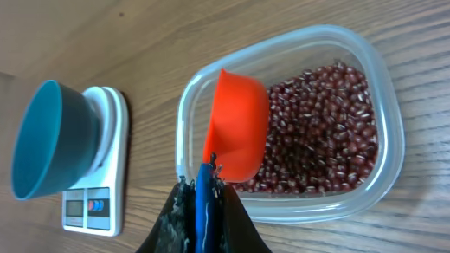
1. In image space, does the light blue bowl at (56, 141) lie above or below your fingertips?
above
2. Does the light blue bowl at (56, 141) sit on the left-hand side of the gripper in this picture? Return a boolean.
true
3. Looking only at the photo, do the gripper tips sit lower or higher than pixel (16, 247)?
higher
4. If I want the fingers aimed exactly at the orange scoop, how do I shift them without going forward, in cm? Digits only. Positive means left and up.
[-1.2, +0.1]
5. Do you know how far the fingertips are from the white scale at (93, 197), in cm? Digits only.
37.3
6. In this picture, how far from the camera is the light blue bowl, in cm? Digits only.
33.5
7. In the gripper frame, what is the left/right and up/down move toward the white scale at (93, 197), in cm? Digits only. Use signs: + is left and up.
[+17.6, -23.1]
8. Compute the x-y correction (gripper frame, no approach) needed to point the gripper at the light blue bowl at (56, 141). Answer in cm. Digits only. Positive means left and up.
[+18.9, -11.8]
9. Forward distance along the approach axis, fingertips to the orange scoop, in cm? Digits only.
4.5
